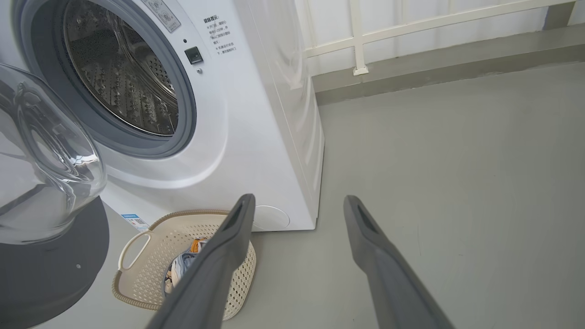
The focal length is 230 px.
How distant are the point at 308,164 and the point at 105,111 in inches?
18.76

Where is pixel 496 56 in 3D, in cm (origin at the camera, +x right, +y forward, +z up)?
(77.0, 81.2, 39.9)

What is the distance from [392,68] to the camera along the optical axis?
3.255ft

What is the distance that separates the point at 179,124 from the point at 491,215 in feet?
2.132

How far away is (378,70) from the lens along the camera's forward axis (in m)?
1.015

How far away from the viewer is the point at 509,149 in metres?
0.570

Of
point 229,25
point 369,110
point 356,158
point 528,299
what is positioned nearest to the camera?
point 229,25

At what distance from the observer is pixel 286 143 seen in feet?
1.307

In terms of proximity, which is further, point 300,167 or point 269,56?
point 300,167

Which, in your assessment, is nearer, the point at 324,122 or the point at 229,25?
the point at 229,25

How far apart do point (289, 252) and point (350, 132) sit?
49.2 cm

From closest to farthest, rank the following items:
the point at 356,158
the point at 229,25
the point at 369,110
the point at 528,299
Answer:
1. the point at 229,25
2. the point at 528,299
3. the point at 356,158
4. the point at 369,110

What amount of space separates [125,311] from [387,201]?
706 millimetres

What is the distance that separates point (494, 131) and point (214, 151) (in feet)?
2.507

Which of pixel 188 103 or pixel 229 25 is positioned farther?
pixel 188 103

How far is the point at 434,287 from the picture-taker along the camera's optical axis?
1.300 ft

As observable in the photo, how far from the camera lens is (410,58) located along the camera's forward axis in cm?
101.9

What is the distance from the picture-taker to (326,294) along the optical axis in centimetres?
44.2

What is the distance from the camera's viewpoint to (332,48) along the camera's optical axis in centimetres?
99.7

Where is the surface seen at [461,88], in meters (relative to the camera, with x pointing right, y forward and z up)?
(0.651, 0.847, 0.285)

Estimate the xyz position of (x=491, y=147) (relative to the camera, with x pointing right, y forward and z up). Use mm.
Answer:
(541, 594, 43)

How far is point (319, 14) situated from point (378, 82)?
1.248ft

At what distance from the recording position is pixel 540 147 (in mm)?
545
